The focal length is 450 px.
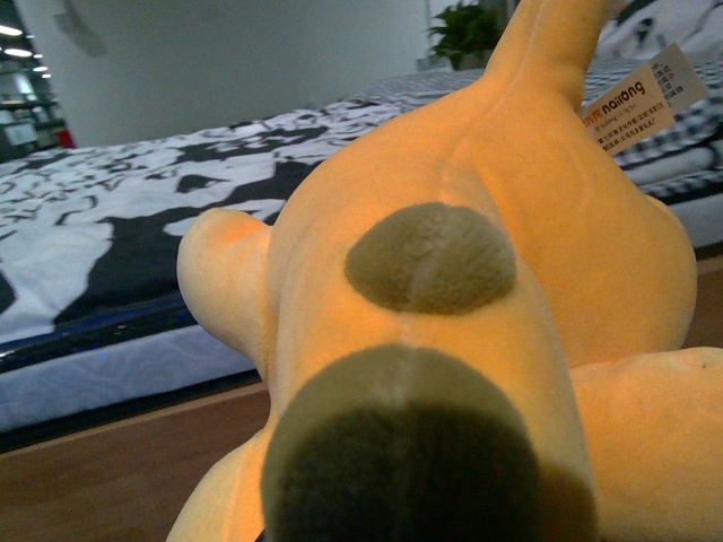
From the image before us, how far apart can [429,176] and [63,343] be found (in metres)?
0.339

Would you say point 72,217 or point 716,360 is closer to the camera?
point 716,360

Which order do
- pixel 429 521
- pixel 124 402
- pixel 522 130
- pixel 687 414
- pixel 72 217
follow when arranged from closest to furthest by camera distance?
pixel 429 521 < pixel 687 414 < pixel 522 130 < pixel 124 402 < pixel 72 217

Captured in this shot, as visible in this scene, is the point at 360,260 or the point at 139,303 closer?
the point at 360,260

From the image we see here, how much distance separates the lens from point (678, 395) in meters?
0.083

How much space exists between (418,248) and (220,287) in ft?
0.275

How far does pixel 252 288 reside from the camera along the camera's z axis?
0.120 m

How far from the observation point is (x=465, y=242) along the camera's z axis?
65 millimetres

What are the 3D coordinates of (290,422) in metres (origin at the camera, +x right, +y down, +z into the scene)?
(-0.010, 0.021, 0.063)

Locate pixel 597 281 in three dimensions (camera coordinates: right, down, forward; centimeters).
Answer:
(5.8, 0.1, 11.0)

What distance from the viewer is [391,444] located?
5.6 centimetres

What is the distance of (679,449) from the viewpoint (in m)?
0.078

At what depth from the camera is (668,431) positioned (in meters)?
0.080

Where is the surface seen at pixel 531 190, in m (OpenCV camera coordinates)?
(0.042, -0.021, 0.111)

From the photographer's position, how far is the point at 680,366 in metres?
0.087

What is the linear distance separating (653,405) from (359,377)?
0.198 ft

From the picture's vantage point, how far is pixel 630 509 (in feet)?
0.257

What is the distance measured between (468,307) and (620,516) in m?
0.051

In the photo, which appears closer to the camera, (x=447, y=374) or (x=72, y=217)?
(x=447, y=374)

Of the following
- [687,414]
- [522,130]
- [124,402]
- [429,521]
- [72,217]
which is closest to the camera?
[429,521]

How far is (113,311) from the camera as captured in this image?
352 mm

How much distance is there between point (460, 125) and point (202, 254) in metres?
0.087
